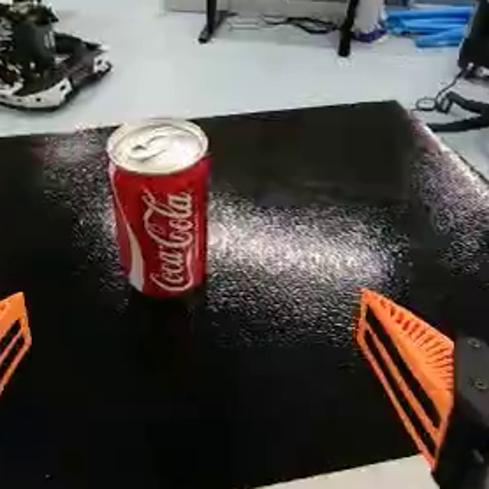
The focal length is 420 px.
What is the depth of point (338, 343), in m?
0.25
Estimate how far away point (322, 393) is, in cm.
22.9
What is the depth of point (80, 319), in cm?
26.4
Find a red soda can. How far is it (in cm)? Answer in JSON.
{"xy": [167, 233], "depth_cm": 23.7}
